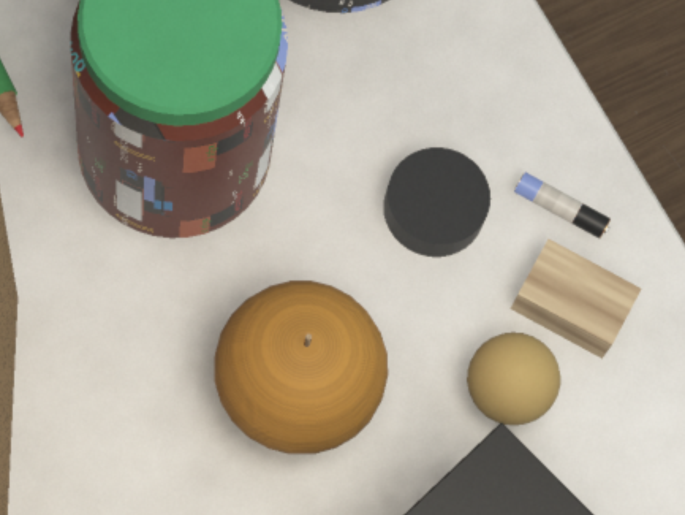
Prompt: How far is the cap at 437,202 from me, looking through this camera? Use millimeters. Roughly is fine.
Response: About 942 millimeters

Prompt: How far is point 627,37 from me, looking through this camera? Use millimeters. Roughly is fine.
Response: About 1820 millimeters

Prompt: How far is the ball at 513,379 from me, looking through this camera? Use millimeters. Roughly is fine.
Response: About 896 millimeters

Prompt: How far is point 233,320 from me, looking through this camera? Use millimeters. Roughly is fine.
Response: About 882 millimeters

Prompt: How far is point 469,357 from me, looking through this camera? Use millimeters. Roughly is fine.
Response: About 938 millimeters

